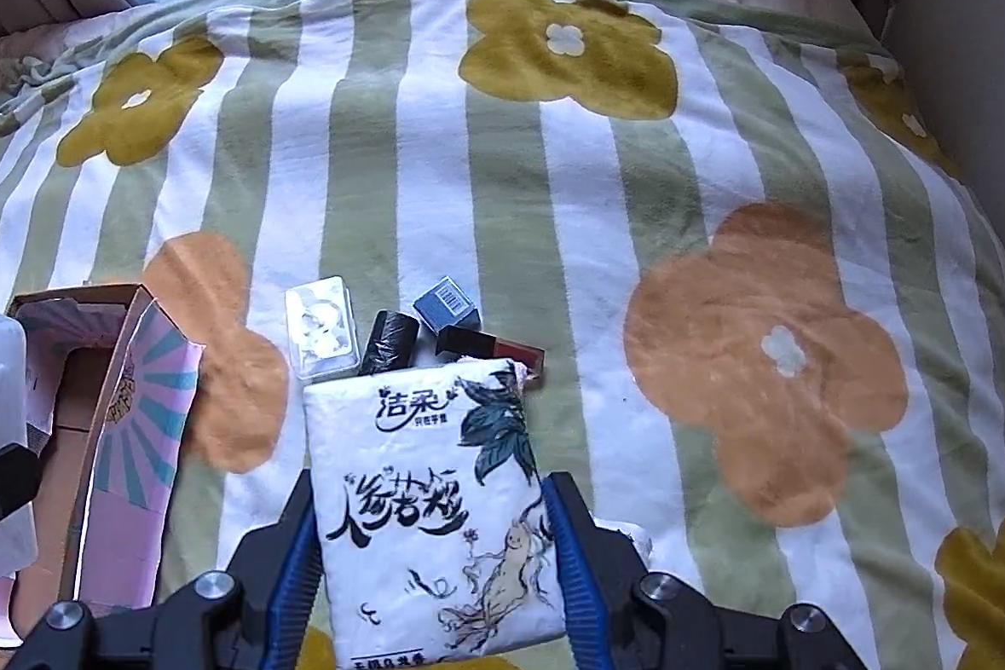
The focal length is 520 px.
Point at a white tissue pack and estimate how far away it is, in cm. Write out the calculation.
Pixel: (441, 522)
Edge pixels: (316, 531), (545, 499)
Size in the image = √((545 - 316)² + (531 - 499)²) = 231 px
Physical size ≈ 4.6 cm
Depth = focal length × physical size / size in the image = 520 × 4.6 / 231 = 10.4 cm
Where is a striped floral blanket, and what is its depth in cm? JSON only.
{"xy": [603, 199], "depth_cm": 43.8}
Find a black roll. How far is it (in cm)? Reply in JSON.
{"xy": [391, 341], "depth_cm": 40.5}
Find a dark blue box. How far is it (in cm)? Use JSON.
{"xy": [449, 305], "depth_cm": 40.5}
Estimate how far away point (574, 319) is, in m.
0.417
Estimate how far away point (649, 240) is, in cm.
42.6
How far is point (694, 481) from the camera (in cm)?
34.4
